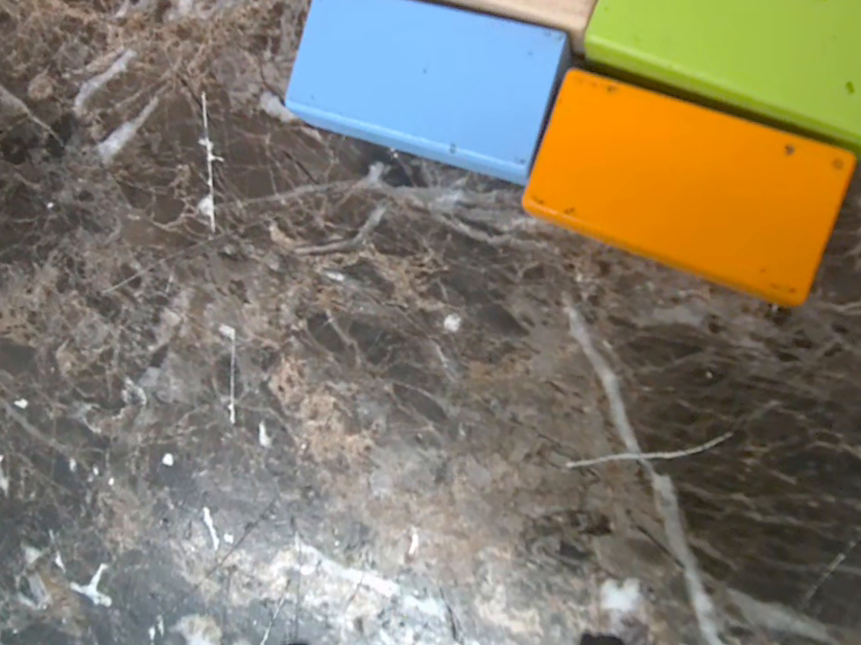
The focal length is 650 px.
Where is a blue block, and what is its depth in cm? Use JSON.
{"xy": [429, 80], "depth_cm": 14.2}
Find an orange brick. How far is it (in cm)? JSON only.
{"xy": [711, 192], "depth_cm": 12.7}
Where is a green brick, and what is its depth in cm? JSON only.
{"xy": [775, 24], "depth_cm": 12.4}
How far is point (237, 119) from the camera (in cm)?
17.1
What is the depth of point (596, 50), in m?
0.136
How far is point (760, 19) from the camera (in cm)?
12.5
